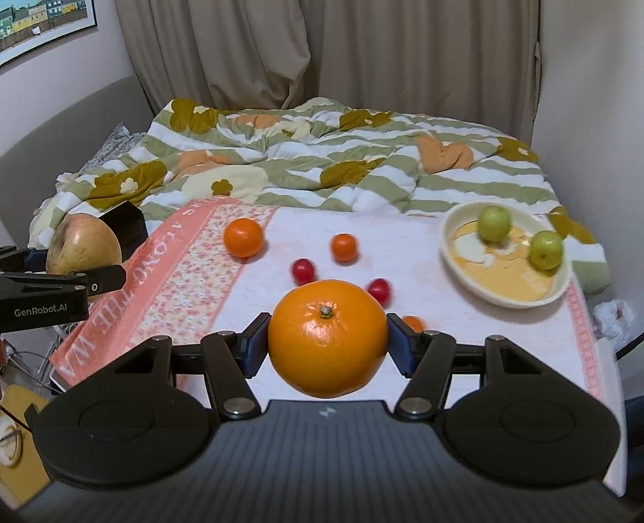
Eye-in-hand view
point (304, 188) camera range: 86.8 cm.
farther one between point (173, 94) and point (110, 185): Point (173, 94).
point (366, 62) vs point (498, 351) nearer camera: Point (498, 351).
